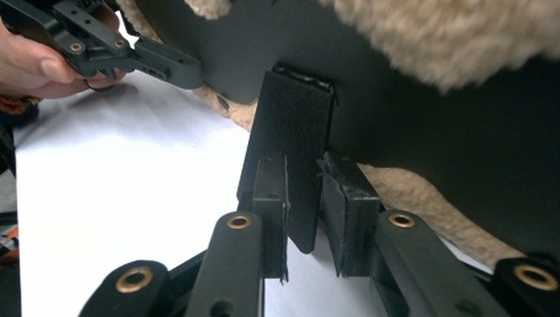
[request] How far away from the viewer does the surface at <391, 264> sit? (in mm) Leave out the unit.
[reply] 64
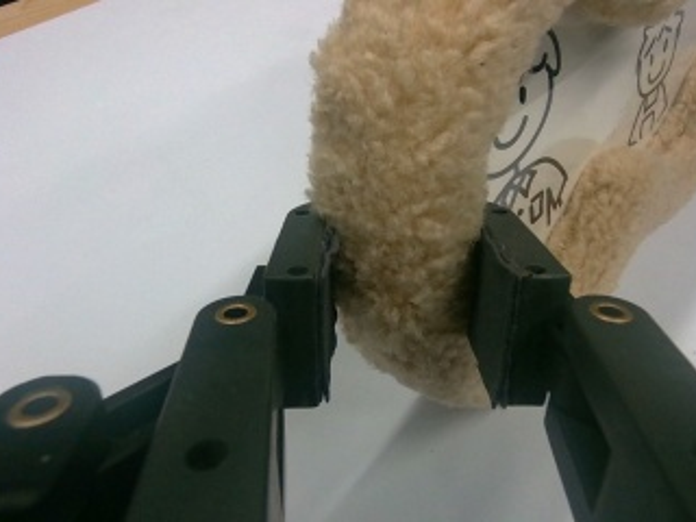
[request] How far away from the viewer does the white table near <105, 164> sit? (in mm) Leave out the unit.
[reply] 227
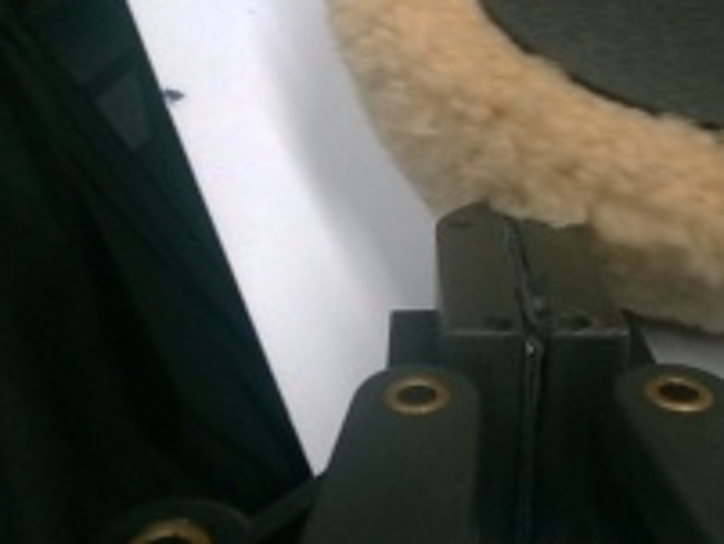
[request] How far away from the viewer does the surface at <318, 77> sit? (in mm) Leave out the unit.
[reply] 139
